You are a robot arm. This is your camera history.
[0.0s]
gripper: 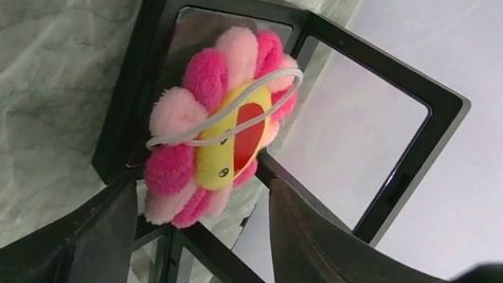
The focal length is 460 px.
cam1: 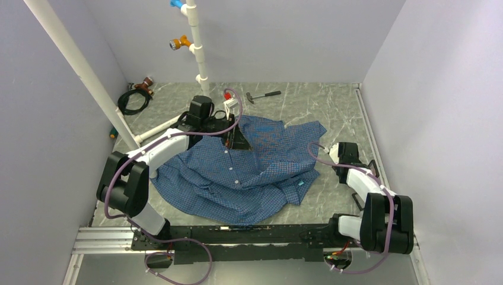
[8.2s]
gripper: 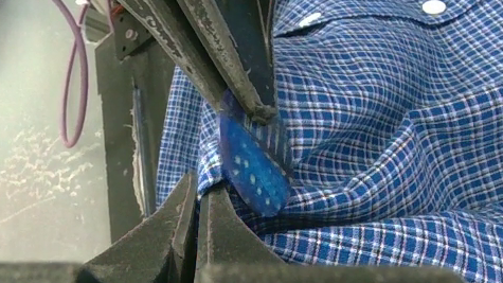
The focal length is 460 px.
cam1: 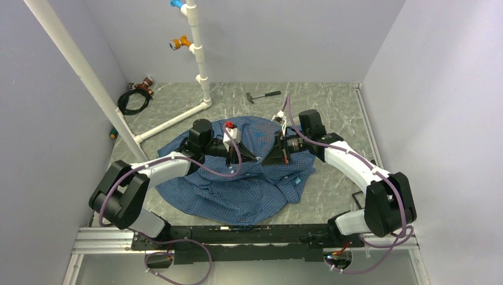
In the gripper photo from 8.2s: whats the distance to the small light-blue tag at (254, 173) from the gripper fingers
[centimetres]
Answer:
1.9 cm.
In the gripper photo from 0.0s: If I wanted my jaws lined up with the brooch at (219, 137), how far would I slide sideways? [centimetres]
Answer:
0.6 cm to the right.
